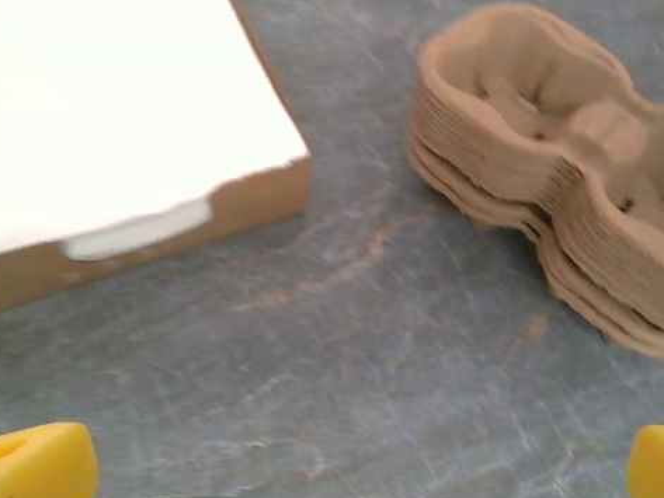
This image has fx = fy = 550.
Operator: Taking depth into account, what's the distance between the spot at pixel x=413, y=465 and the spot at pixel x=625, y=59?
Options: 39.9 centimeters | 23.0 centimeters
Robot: 39.9 centimeters
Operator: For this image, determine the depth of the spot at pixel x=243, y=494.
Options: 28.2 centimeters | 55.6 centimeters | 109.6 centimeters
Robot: 28.2 centimeters
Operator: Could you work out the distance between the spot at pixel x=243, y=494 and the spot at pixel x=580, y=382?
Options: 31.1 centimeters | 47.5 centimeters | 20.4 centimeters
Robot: 20.4 centimeters
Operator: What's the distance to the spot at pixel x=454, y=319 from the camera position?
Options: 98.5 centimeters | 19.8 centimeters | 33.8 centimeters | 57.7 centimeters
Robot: 33.8 centimeters
